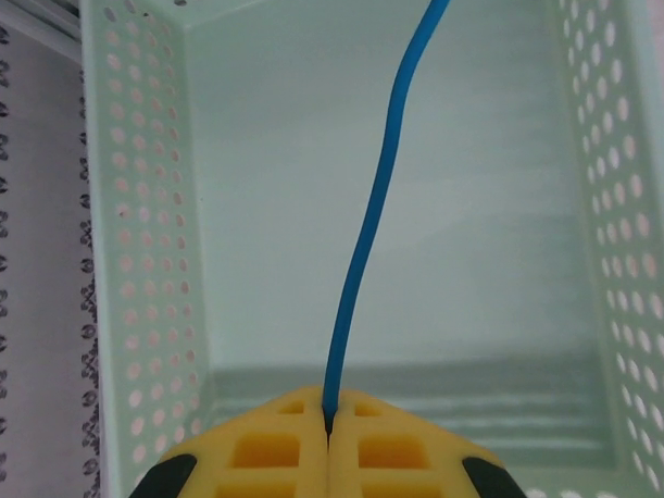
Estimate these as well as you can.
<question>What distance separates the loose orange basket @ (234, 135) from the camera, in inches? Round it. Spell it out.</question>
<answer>not in frame</answer>
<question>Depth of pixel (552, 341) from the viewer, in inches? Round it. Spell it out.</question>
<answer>nine inches</answer>
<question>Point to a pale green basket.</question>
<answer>(149, 261)</answer>
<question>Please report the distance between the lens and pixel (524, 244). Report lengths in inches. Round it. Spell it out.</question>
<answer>nine inches</answer>
